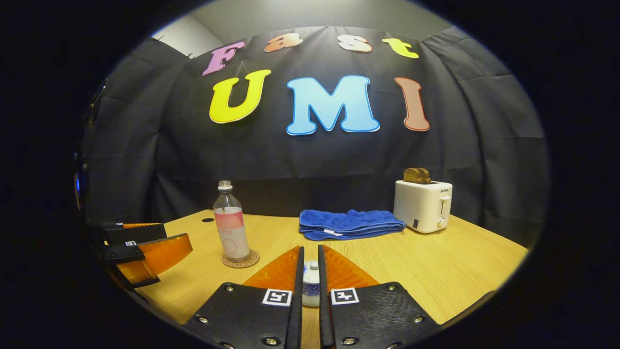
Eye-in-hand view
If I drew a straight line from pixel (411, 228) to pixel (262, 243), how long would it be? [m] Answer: approximately 0.472 m
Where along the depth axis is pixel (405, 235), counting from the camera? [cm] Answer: approximately 37.9 cm
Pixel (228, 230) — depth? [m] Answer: approximately 0.268 m
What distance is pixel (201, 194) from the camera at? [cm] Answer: approximately 68.6 cm
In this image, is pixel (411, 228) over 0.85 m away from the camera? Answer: no
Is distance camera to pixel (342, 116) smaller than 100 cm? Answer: yes
